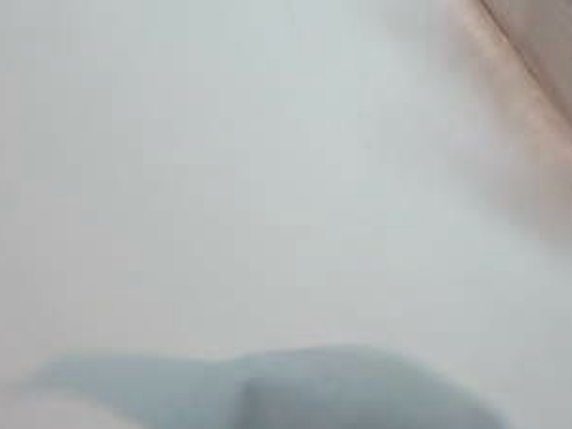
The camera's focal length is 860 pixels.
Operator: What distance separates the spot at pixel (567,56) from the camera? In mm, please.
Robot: 246 mm
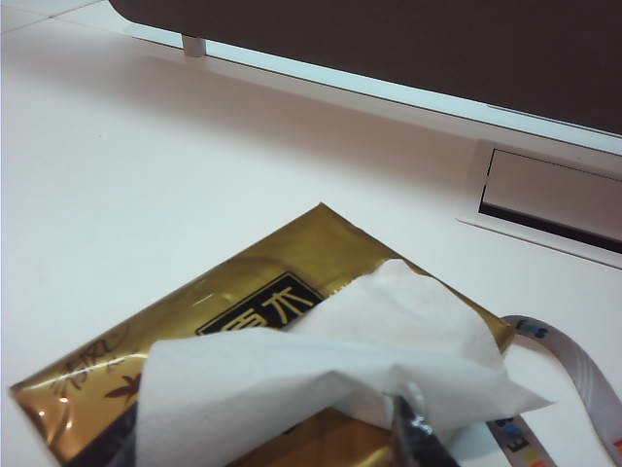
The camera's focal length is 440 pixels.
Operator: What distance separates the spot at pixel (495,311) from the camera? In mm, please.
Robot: 235 mm
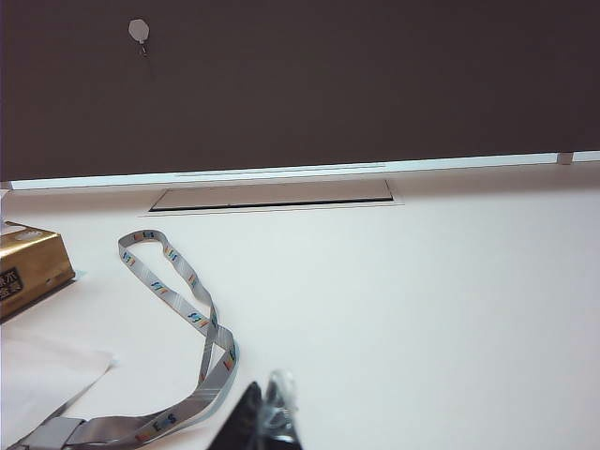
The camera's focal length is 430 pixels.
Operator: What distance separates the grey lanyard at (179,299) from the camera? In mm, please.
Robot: 427 mm
